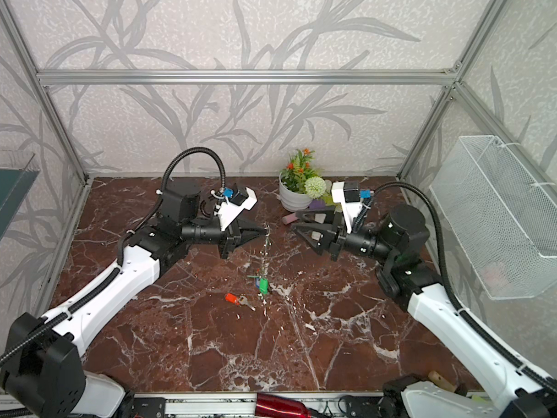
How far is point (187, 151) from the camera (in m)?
0.58
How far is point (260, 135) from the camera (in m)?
1.17
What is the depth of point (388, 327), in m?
0.89
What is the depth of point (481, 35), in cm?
86.8
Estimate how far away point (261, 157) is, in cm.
123.6
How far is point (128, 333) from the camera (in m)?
0.88
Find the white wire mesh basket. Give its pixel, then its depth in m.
(514, 239), 0.652 m
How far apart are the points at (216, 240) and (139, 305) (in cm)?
39.5
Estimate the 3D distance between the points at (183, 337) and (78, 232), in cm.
49.6
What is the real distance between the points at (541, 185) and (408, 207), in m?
0.37
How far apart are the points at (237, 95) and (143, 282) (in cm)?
70.2
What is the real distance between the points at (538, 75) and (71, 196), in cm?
137.3
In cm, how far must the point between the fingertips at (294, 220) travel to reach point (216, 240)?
16.2
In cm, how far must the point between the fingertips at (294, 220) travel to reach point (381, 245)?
16.6
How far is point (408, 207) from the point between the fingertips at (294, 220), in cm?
20.7
